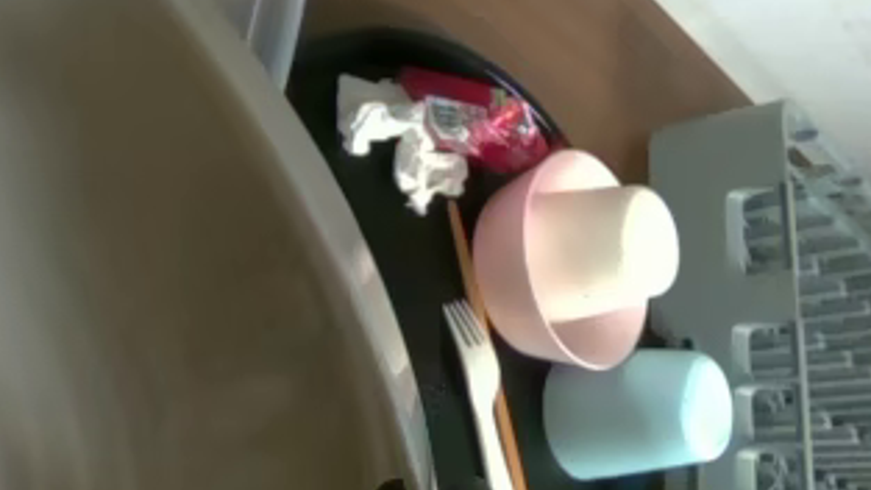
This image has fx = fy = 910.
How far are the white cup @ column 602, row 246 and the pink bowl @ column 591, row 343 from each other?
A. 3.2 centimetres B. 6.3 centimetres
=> B
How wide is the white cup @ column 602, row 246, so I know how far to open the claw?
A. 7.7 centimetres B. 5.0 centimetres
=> A
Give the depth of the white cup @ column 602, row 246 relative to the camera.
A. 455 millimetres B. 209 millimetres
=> A
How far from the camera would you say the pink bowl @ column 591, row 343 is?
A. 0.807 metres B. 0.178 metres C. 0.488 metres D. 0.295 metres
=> C
